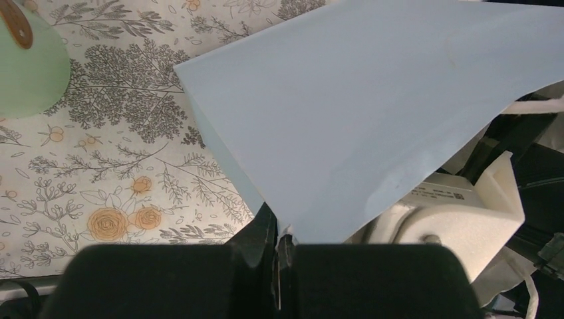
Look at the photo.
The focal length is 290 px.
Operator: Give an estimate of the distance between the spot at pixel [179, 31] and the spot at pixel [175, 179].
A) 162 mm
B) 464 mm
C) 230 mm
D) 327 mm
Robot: A)
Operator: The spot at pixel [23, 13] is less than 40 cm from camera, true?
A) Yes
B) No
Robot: A)
